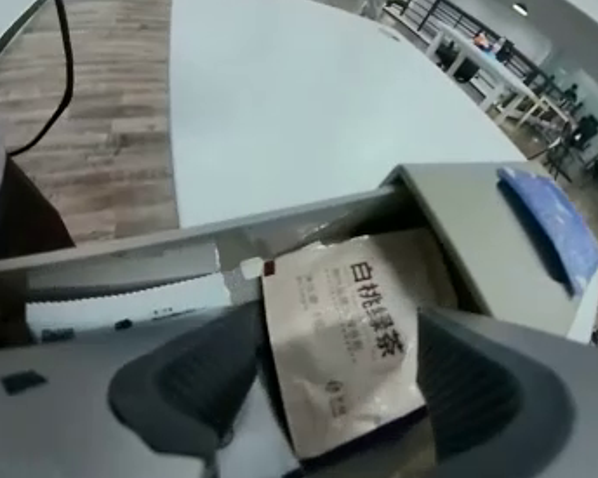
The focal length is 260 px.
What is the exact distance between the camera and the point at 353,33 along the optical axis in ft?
1.332

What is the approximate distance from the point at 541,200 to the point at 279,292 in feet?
0.609

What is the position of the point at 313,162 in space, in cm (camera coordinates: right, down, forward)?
(1.1, -5.8, 19.3)

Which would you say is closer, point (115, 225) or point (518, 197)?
point (518, 197)

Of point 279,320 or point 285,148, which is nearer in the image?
point 279,320

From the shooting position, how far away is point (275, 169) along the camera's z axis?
6.98 inches

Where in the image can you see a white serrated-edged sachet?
(122, 313)

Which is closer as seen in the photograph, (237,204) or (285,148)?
(237,204)

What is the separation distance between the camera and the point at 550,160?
184.2cm

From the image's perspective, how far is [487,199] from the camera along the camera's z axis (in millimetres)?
125

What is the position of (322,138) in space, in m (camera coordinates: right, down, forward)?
(0.019, -0.085, 0.212)

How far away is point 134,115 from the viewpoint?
3.453 feet

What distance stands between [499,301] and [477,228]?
0.036m

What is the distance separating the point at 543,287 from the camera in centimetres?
10.5

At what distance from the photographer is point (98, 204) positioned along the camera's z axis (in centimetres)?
84.8

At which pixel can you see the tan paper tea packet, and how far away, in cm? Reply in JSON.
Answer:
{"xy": [341, 338], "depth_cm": 10.9}

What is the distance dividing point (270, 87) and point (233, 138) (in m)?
0.086

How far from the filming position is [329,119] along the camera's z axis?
0.753ft

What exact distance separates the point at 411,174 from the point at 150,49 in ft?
6.287
